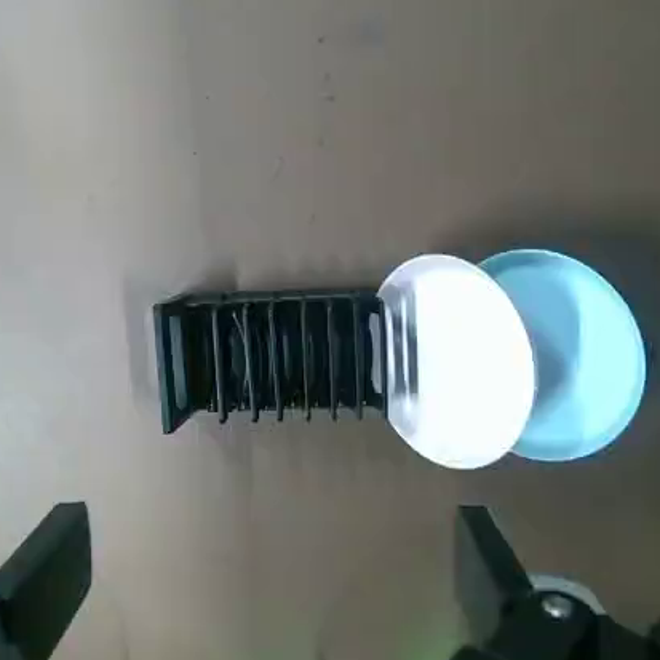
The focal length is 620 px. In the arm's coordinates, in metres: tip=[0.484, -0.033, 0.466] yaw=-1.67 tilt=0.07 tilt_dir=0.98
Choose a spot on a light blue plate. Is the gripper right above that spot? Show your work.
Light blue plate: at (580, 323)
Spot straight below the gripper: (330, 314)
Error right in the picture ≈ 0.215 m
Error up in the picture ≈ -0.005 m
Picture right, in the arm's axes = (cos(yaw), sin(yaw)) = (cos(-1.67), sin(-1.67)) = (-0.099, -0.995)
Picture up, in the arm's axes = (-sin(yaw), cos(yaw)) = (0.995, -0.099)
Move = error right · picture right + error up · picture up = 0.215 · (-0.099, -0.995) + (-0.005) · (0.995, -0.099) = (-0.026, -0.213) m
Goal = tip + move = (0.484, -0.033) + (-0.026, -0.213) = (0.458, -0.246) m
Distance to move = √((-0.026)² + (-0.213)²) = 0.215 m
Lined up (within 0.02 m)? 0.215 ≥ 0.02, so no
